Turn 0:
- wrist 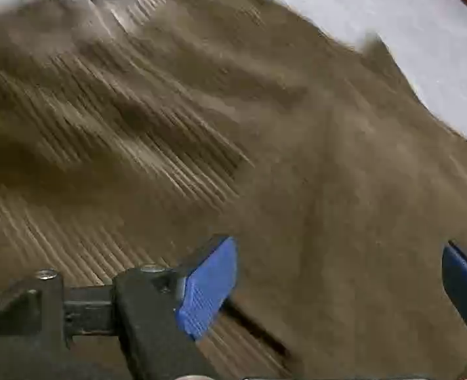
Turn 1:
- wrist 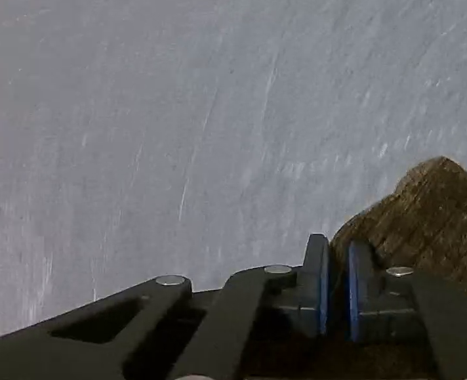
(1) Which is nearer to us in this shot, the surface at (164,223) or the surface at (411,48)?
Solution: The surface at (164,223)
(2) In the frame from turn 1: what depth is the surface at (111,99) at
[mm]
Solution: 258 mm
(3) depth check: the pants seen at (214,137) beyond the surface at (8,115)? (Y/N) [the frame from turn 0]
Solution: Y
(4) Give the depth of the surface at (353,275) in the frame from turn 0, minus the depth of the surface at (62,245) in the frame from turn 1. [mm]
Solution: 113 mm
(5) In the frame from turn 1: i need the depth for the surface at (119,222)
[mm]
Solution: 206 mm
